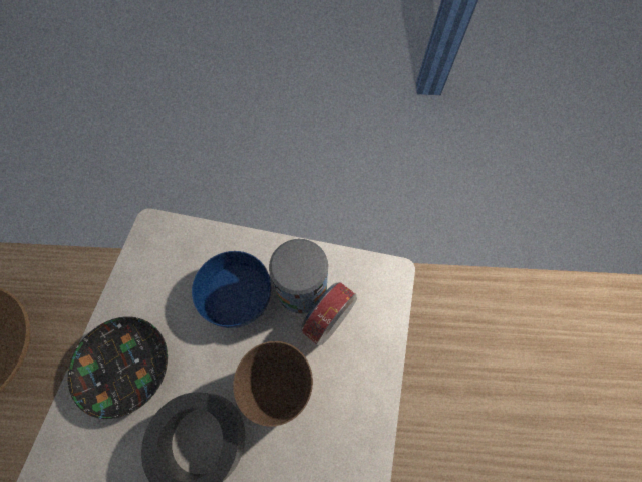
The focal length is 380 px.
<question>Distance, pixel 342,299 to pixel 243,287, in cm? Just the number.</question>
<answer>17</answer>
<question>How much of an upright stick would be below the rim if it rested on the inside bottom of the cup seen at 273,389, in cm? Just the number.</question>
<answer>8</answer>
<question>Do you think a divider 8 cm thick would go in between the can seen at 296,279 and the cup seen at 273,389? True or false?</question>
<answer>False</answer>
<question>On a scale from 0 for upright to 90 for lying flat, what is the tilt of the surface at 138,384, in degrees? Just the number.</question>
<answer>90</answer>
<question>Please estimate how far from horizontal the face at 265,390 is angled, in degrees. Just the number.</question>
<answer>0</answer>
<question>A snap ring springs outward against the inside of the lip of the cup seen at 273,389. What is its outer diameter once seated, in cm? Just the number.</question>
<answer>9</answer>
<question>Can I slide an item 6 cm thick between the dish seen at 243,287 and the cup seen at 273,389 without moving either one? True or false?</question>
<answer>False</answer>
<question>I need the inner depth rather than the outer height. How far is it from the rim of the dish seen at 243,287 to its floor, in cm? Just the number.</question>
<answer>4</answer>
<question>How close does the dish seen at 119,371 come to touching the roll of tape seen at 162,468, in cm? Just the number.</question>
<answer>3</answer>
